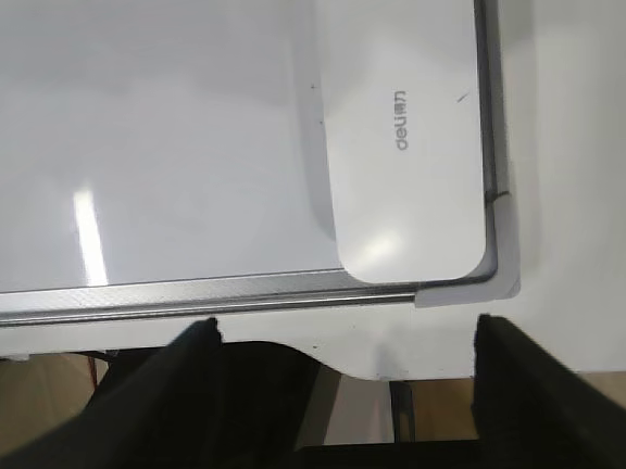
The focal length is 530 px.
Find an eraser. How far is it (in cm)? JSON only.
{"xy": [409, 163], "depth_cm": 21.2}
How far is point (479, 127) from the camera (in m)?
0.208
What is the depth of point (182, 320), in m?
0.271
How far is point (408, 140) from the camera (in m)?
0.210
